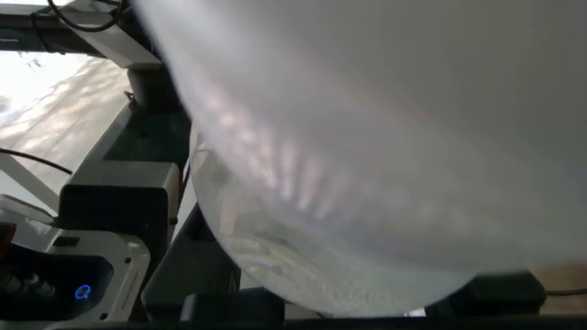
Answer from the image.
From the camera, how far is the spot at [121, 214]?
=> 39.2 cm.
How far back from the lens is the spot at [109, 170]?
=> 42.5 cm.
What distance is the spot at [123, 139] from the camera at?
=> 47.0 cm.
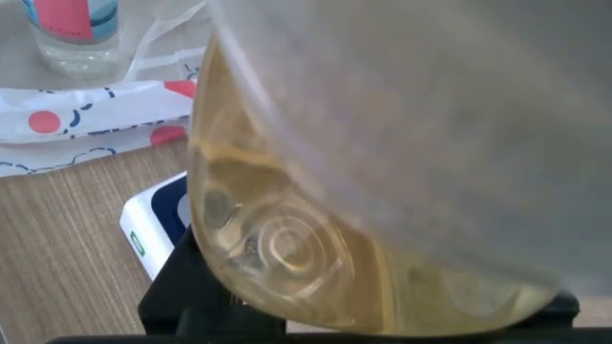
From the camera, how far is the spot at [92, 292]?
=> 19.8 cm.
How far back from the lens is the spot at [69, 151]?
=> 19.9 cm.
What distance is the spot at [34, 271] from the camera at?
=> 18.9 cm.
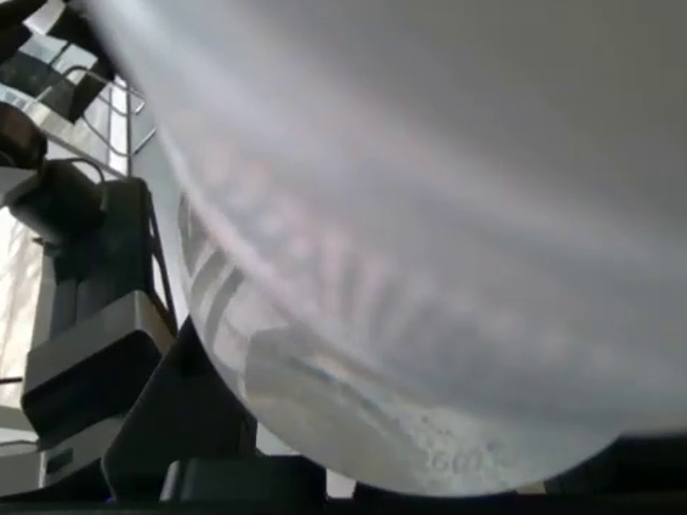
From the camera, how far is the spot at [136, 271]?
=> 47.0 cm.
How far back from the lens is the spot at [153, 329]?
=> 42.6 cm.
What distance is the spot at [132, 324] from the camera at?
=> 42.5 cm.
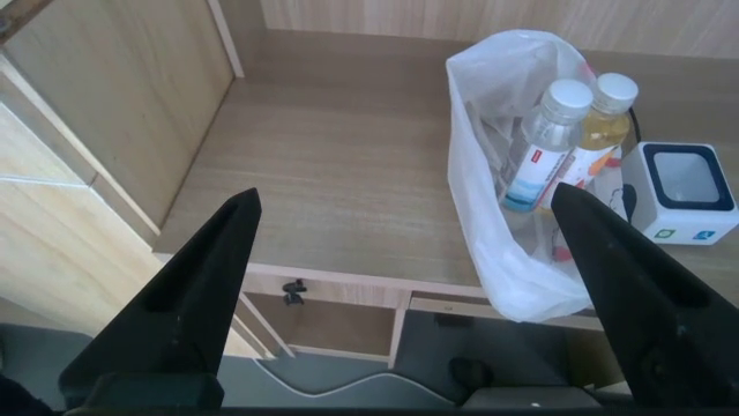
From the camera, how far is the spot at [251, 21]?
=> 62.7 cm.
How far back from the lens is the spot at [494, 59]?
=> 49.6 cm.
What distance is the spot at [502, 19] from the camera at?
=> 63.7 cm.
